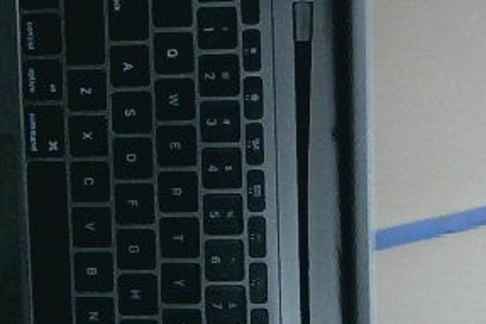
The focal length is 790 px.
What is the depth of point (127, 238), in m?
0.30
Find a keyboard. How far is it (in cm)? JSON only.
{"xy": [148, 87], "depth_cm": 29.8}
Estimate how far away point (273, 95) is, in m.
0.29
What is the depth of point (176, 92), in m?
0.30
